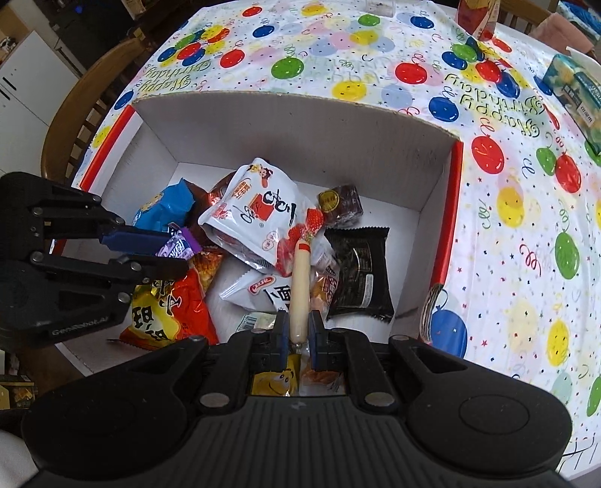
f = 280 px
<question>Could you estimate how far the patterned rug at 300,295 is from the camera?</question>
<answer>I don't see a patterned rug.</answer>
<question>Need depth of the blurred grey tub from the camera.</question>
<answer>I can't spot any blurred grey tub.</answer>
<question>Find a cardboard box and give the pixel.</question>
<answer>300,124</answer>
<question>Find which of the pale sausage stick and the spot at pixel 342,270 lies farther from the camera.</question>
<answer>the spot at pixel 342,270</answer>
